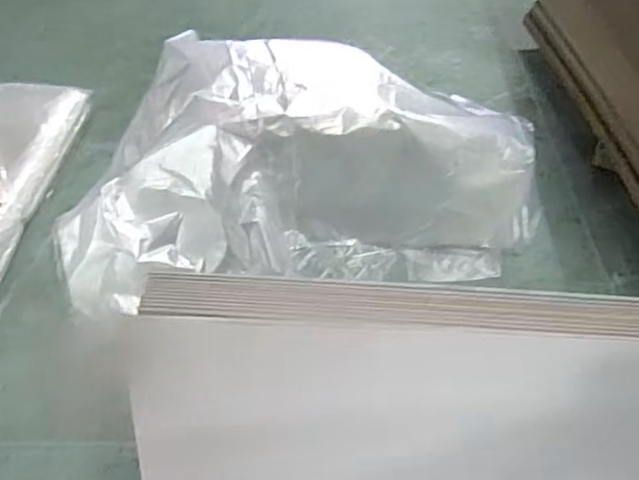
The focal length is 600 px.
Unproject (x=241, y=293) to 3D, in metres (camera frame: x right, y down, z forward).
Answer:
(-0.038, 0.026, 0.294)

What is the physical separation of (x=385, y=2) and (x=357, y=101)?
0.380 meters

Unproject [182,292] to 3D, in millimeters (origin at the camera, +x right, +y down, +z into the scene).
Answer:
(-64, 24, 280)

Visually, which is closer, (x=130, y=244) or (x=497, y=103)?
(x=130, y=244)

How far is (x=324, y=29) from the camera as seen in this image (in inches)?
28.62

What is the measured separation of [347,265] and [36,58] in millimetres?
448

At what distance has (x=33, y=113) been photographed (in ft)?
1.844

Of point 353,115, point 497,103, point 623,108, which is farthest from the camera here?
point 497,103

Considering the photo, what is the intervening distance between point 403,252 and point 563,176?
184 mm

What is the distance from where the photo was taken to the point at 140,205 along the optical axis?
477mm

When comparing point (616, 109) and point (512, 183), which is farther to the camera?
point (616, 109)

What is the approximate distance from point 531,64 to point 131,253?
48.4 cm

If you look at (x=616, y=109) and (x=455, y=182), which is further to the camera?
(x=616, y=109)

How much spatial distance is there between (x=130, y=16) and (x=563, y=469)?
66.8 centimetres

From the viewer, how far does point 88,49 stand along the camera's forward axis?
0.679 metres

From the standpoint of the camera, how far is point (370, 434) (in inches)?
12.92

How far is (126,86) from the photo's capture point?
0.648 m

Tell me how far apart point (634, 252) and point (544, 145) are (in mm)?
133

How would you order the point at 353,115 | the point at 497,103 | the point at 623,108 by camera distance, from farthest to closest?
the point at 497,103 → the point at 623,108 → the point at 353,115

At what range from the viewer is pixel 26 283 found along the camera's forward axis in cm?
50.1

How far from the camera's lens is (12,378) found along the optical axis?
451 mm

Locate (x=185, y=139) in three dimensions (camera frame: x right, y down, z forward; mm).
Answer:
(-104, -78, 454)

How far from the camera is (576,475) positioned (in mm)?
318
